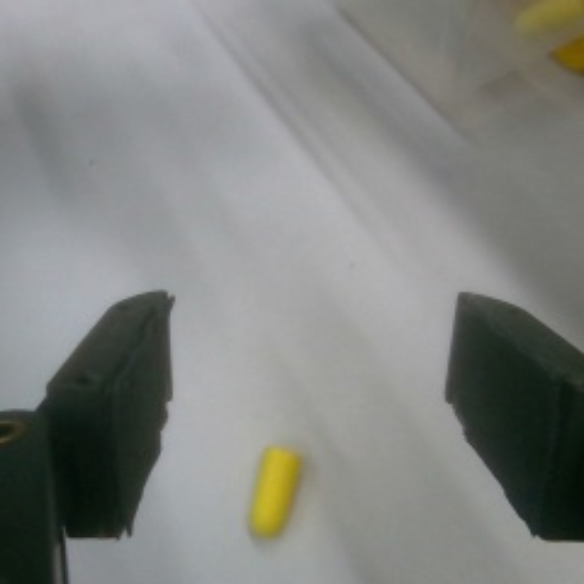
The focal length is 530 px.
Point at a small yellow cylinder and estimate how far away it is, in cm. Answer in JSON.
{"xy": [278, 463], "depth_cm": 15.5}
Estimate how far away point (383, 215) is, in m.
0.21
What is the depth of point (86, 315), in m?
0.20
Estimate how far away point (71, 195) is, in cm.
23.0
